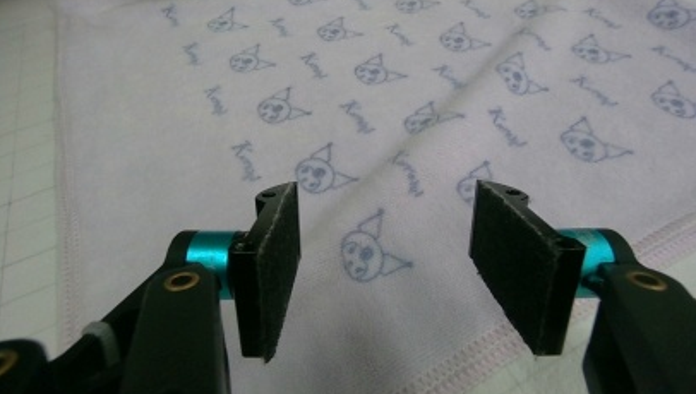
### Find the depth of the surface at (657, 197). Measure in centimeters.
16.0

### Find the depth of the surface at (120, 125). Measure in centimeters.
21.0

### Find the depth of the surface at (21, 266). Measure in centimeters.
16.0

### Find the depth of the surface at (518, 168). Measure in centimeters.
17.3

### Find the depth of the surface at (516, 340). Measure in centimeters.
12.9

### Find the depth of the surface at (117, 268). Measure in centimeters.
15.6

